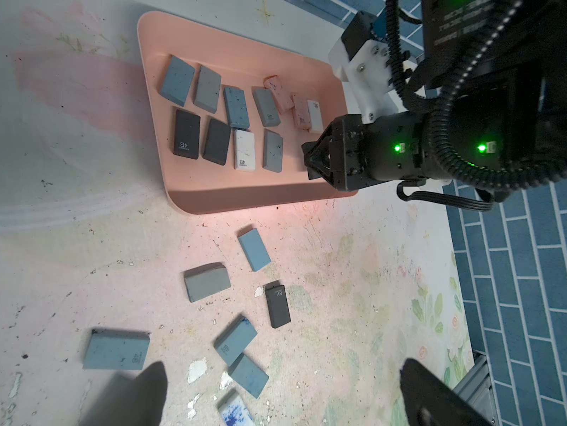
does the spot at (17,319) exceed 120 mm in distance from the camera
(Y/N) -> Y
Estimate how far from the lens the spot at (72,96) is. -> About 223 mm
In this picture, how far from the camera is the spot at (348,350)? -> About 355 mm
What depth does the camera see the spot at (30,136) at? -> About 202 mm
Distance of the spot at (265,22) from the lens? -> About 366 mm
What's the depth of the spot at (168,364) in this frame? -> About 226 mm
